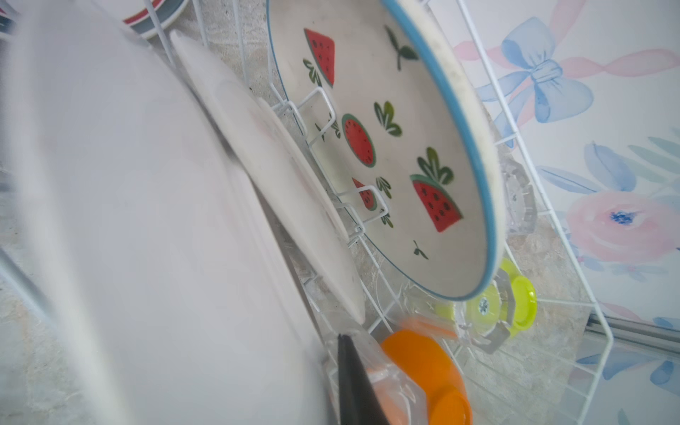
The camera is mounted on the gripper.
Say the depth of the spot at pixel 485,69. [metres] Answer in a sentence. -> The spot at pixel 485,69 lies at roughly 0.373 metres from the camera.
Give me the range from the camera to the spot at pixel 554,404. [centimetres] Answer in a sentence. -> Seen from the camera, the spot at pixel 554,404 lies at a depth of 40.4 centimetres.
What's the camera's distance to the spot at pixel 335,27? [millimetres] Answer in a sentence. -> The distance between the lens and the spot at pixel 335,27 is 120 millimetres.
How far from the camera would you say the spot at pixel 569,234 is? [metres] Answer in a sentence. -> Seen from the camera, the spot at pixel 569,234 lies at a depth of 0.445 metres.
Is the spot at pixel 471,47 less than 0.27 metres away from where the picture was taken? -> no
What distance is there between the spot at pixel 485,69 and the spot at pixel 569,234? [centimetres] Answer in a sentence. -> The estimated distance from the spot at pixel 569,234 to the spot at pixel 485,69 is 33.1 centimetres.
